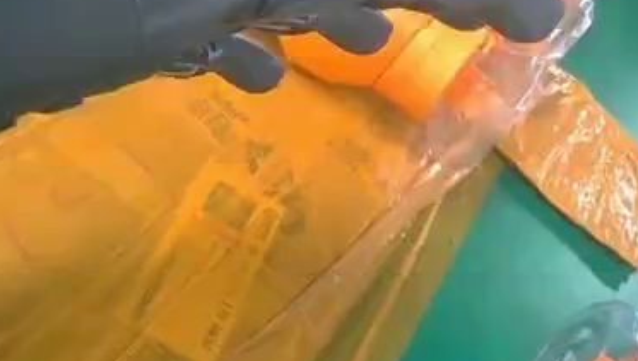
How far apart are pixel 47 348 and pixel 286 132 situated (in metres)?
0.135

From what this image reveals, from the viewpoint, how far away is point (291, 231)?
283mm

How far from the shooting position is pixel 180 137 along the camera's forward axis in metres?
0.283

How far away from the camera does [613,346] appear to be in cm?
26.2

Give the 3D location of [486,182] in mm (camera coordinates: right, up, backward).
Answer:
(87, -1, -372)

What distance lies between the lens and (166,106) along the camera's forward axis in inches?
11.40

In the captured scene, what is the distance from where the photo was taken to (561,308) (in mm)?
346

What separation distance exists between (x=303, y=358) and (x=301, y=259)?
1.55 inches

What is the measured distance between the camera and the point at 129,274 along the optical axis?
24.0cm

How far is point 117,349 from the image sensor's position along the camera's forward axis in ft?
0.733

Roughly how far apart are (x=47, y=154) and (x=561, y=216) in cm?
26.3

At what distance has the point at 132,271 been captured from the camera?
0.241 meters

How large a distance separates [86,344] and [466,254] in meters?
0.177

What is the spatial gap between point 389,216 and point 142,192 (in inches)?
4.20

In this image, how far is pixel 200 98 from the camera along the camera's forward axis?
30.1cm

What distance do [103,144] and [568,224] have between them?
0.248 m

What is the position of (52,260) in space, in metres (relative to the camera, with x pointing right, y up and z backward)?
(-0.080, -0.025, -0.230)

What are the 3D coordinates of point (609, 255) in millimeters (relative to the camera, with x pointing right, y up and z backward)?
(163, -42, -394)

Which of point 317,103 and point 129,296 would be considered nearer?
point 129,296
